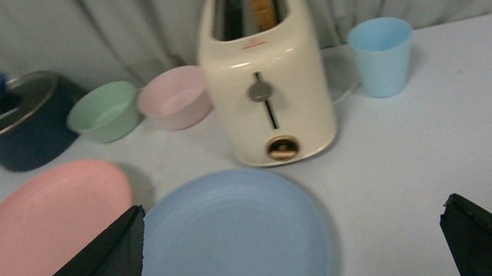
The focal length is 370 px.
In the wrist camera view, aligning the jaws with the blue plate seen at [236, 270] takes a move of 1in to the left and 10in down.
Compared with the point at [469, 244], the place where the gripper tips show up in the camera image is higher.
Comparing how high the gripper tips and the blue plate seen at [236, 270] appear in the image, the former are higher.
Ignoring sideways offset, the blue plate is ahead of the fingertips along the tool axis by 7in.
